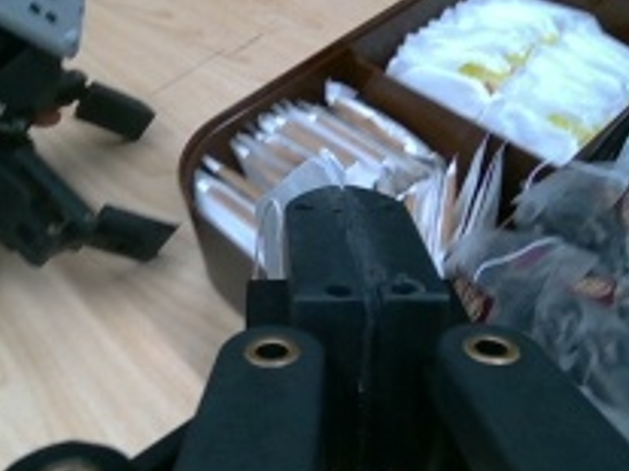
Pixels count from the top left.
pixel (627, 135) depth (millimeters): 310
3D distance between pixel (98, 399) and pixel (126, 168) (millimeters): 142
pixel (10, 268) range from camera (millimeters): 332
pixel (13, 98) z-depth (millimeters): 275
